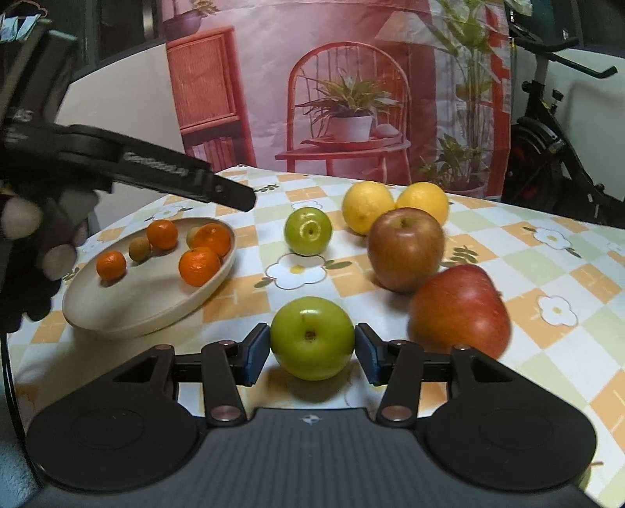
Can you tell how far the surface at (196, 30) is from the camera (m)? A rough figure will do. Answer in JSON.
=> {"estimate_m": 0.61}
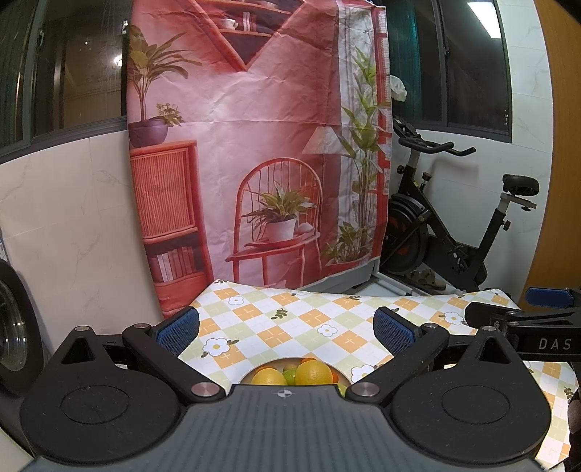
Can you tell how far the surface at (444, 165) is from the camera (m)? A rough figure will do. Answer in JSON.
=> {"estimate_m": 1.46}
